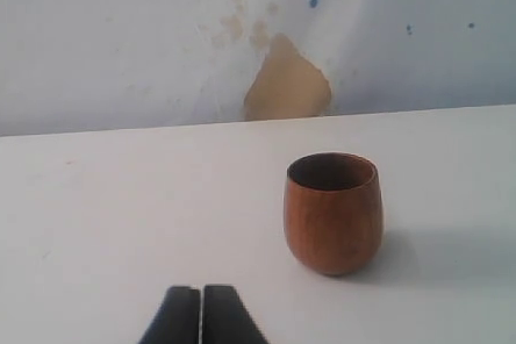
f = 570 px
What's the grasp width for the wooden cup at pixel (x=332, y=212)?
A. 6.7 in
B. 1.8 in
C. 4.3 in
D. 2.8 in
D. 2.8 in
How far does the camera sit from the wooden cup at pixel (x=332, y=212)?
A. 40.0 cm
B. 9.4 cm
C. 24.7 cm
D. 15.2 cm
A. 40.0 cm
